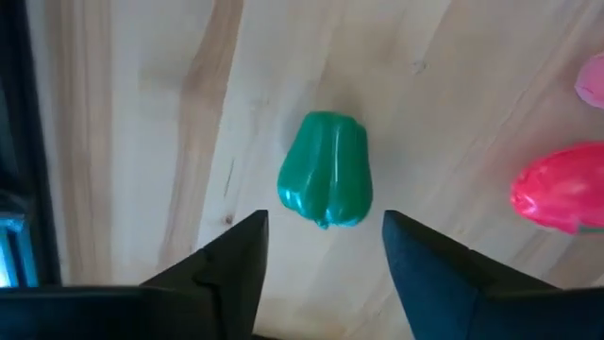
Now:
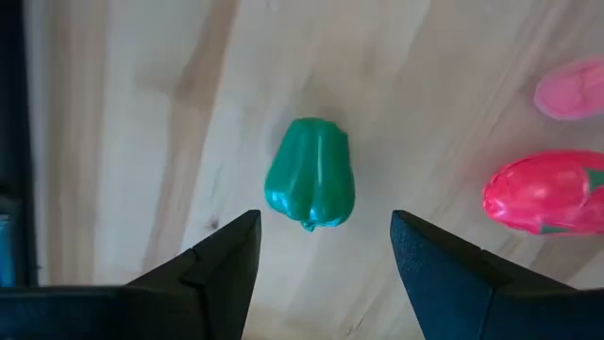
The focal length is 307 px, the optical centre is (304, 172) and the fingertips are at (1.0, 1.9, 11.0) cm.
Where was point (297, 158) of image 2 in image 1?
[312, 155]
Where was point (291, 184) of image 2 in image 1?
[305, 182]
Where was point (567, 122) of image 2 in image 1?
out of view
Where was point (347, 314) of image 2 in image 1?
[365, 304]
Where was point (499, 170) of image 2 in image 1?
[532, 164]
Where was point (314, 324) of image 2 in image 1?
[331, 314]
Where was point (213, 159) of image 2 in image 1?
[225, 154]
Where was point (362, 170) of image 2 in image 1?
[381, 164]
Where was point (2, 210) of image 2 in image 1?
[20, 209]
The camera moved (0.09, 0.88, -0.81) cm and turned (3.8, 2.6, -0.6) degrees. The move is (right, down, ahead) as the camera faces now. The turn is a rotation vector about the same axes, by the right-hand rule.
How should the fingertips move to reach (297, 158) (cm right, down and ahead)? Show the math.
Match in image 1: (312, 155)
Lens distortion: small
Without the rotation = (312, 155) rotated by (-3.8, -2.6, 0.6) degrees = (298, 175)
Parallax in y = 175 − 158 = 17 px
Pixels from centre = 175 − 172 = 3 px
Depth = (focal length × move down − pixels from centre × move ahead) ÷ parallax = (307 × 0.88 − 3 × (-0.81)) ÷ 17 = (270.16 − (-2.43)) ÷ 17 = 272.59 ÷ 17 = 16.0 cm
Right of the camera = (x − centre x) × depth ÷ focal length = (297 − 304) × 16.0 ÷ 307 = -0.4 cm
Down from the camera = (y − centre y) × depth ÷ focal length = (158 − 172) × 16.0 ÷ 307 = -0.7 cm
From the fingertips = (right, down, depth) − fingertips = (-0.4, -0.7, 16.0) − (1.0, 1.9, 11.0) = (-1.4, -2.6, 5.0) cm
Would the fingertips close on that exact spot? no
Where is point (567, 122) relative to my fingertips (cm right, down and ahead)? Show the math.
Match in image 1: out of view, so can't triangulate
Estimated depth ≈ 16.6 cm
Right of the camera ≈ 14.5 cm
Down from the camera ≈ -2.8 cm
From the fingertips = (right, down, depth) − fingertips = (14.5, -2.8, 16.6) − (1.0, 1.9, 11.0) = (13.5, -4.7, 5.6) cm
Would the fingertips close on that exact spot? no
